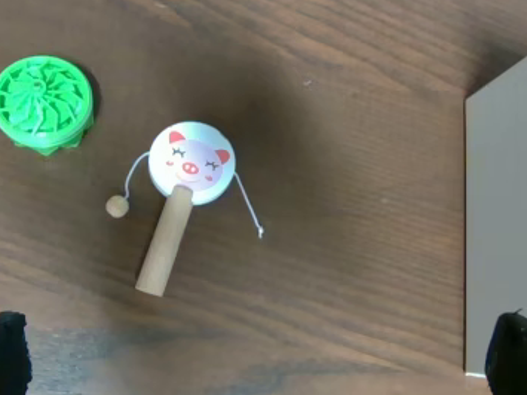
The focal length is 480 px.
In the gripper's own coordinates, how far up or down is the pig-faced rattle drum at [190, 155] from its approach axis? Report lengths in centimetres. down 4.3 cm
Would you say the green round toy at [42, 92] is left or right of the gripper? left
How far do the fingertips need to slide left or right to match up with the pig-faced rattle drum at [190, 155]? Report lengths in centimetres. left 3.5 cm
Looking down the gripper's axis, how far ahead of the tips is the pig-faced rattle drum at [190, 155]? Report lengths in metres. 0.183 m
